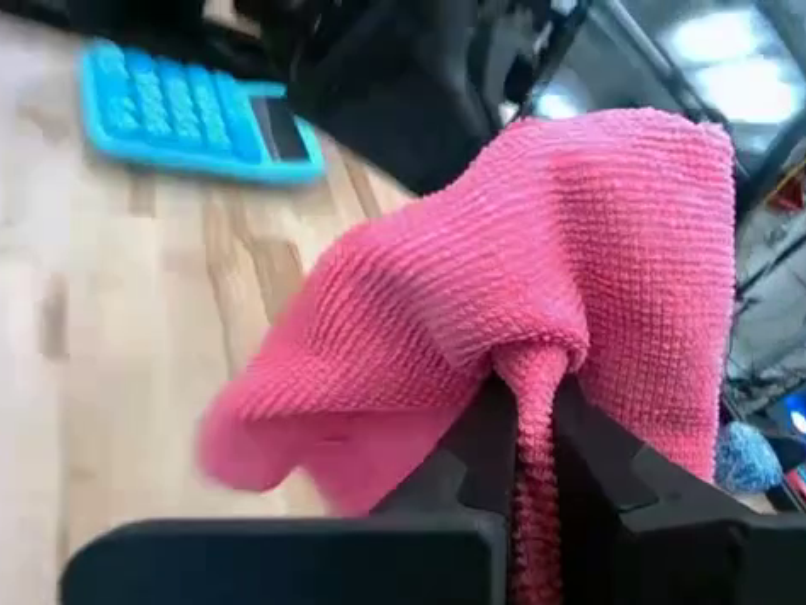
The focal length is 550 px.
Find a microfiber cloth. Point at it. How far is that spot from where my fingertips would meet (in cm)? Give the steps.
Where the fingertips would meet: pixel (528, 402), depth ~ 10.9 cm
Microfiber cloth: pixel (548, 272), depth ~ 9.1 cm
Forward = object depth - fingertip depth = 9.1 - 10.9 = -1.8 cm
Right of the fingertips ~ 0.2 cm
Down from the fingertips ~ -2.4 cm
Distance = sqrt(forward**2 + right**2 + down**2) = sqrt((-1.8)**2 + 0.2**2 + (-2.4)**2) = 3.0 cm
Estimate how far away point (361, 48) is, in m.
0.156
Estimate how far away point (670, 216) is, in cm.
9.0
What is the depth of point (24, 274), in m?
0.284
